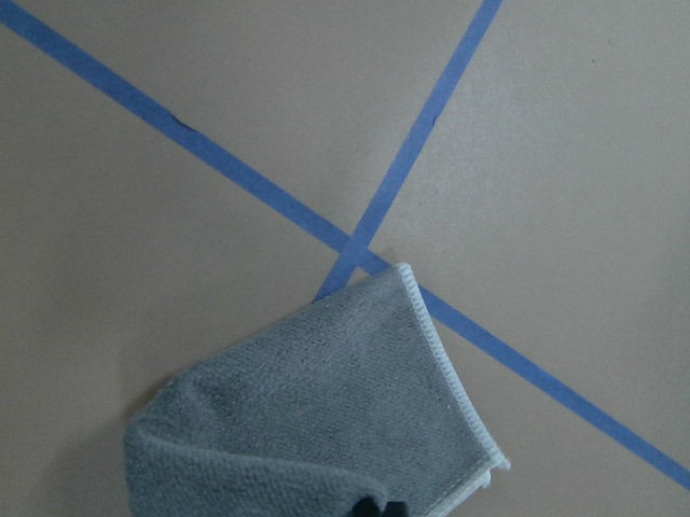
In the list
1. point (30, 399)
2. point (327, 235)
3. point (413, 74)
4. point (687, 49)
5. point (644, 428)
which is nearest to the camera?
point (30, 399)

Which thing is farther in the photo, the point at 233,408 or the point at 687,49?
the point at 687,49

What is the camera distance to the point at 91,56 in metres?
0.21

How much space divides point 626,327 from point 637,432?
61mm

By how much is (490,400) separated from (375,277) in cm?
9.3

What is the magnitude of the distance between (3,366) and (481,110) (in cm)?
25.5

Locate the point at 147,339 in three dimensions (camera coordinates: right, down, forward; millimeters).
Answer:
(-82, 33, 209)

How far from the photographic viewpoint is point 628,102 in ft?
1.03

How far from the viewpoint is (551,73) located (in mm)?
296

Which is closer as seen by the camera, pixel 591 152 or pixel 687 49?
pixel 591 152

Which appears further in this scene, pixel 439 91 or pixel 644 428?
pixel 644 428

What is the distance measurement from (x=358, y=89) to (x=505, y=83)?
9.1 cm

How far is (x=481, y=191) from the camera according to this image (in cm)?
27.1

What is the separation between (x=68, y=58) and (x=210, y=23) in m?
0.06

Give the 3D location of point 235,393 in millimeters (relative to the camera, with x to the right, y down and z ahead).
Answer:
(-46, 56, 211)

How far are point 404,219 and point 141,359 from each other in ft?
0.45

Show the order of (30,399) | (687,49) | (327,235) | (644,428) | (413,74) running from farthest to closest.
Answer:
(687,49) > (644,428) > (413,74) > (327,235) > (30,399)

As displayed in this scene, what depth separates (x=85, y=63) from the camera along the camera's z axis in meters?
0.21

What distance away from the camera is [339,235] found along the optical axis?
241 mm

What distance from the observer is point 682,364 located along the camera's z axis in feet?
1.01

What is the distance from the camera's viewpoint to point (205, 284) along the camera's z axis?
21.9cm

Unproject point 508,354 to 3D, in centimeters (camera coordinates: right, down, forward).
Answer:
(8.7, 5.0, 26.7)

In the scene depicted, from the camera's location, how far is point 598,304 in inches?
11.47
